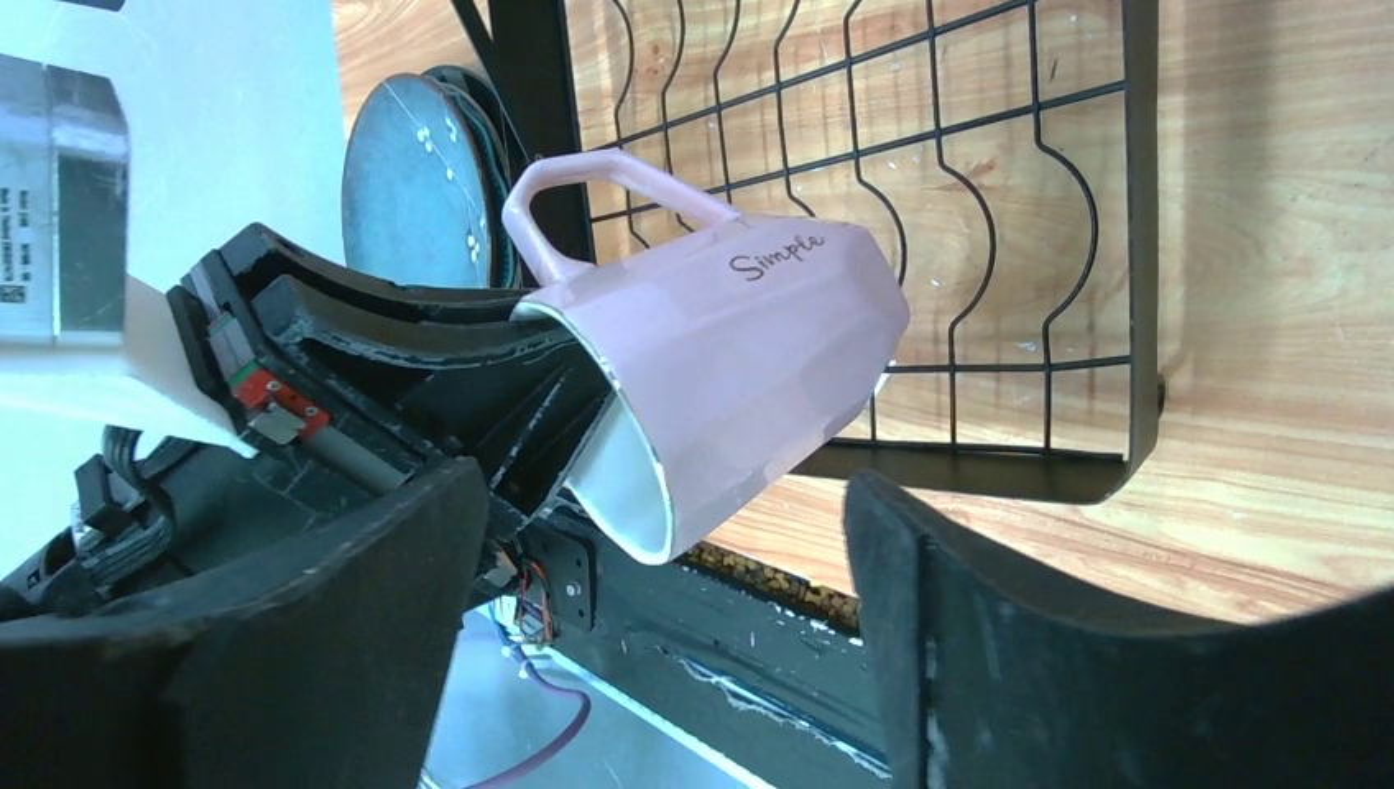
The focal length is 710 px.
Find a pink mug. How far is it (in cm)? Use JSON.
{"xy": [738, 327], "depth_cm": 18.8}
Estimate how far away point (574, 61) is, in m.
0.40
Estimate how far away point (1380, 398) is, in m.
0.21
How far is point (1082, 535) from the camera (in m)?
0.28
